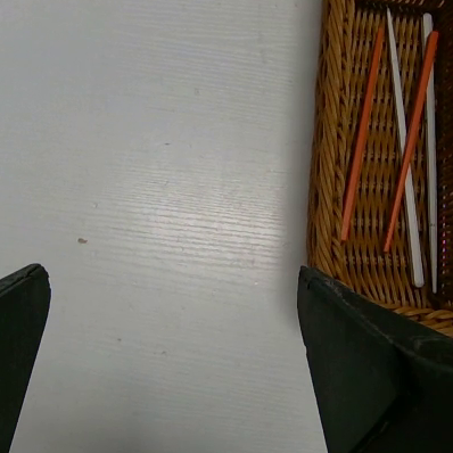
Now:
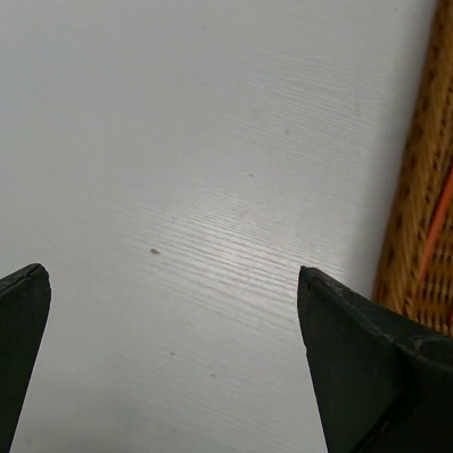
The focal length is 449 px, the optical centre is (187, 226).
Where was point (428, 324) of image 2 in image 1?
[366, 259]
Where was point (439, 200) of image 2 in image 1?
[357, 134]
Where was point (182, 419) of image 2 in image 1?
[141, 401]
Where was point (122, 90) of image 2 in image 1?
[17, 78]
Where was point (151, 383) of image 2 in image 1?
[104, 373]
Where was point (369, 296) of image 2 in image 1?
[304, 243]
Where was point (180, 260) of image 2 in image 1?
[110, 244]
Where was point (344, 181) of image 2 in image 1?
[261, 132]
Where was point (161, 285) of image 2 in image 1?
[95, 273]
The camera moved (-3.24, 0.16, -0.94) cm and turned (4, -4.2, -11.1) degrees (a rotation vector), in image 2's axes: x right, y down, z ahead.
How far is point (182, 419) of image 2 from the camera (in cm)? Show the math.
In image 1: (141, 401)
Lens distortion: small
Corrected for the turn = (141, 401) rotated by (-4, 4.2, 11.1) degrees = (136, 427)
Shift in x = 136 - 182 = -46 px
Pixels from centre = 136 - 187 = -51 px
Depth = (focal length · move right - pixels from centre · move ahead) / shift = (449 · (-3.24) - (-51) · (-0.94)) / (-46) = (-1454.76 - 47.94) / (-46) = -1502.7 / (-46) = 32.7 cm
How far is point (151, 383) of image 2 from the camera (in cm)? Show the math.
In image 1: (104, 373)
Lens distortion: small
Corrected for the turn = (104, 373) rotated by (-4, 4.2, 11.1) degrees = (106, 390)
Shift in x = 106 - 151 = -45 px
Pixels from centre = 106 - 187 = -81 px
Depth = (focal length · move right - pixels from centre · move ahead) / shift = (449 · (-3.24) - (-81) · (-0.94)) / (-45) = (-1454.76 - 76.14) / (-45) = -1530.9 / (-45) = 34.0 cm
